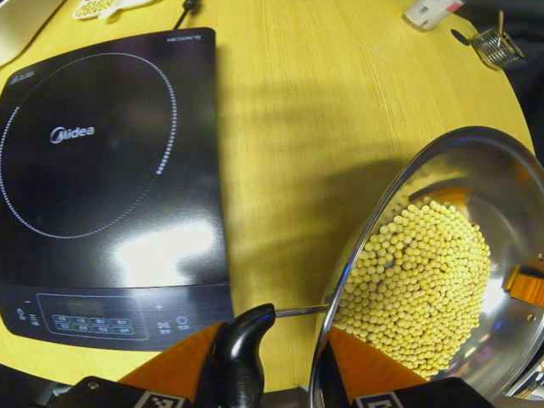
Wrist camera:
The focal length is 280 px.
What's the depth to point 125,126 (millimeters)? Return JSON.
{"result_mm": 203}

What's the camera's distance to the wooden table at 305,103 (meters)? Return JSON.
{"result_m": 0.286}

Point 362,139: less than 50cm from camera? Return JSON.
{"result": true}

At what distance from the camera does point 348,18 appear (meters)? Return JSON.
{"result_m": 0.318}

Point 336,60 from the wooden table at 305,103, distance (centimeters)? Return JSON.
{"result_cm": 9.8}

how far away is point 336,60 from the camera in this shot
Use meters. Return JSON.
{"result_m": 0.301}

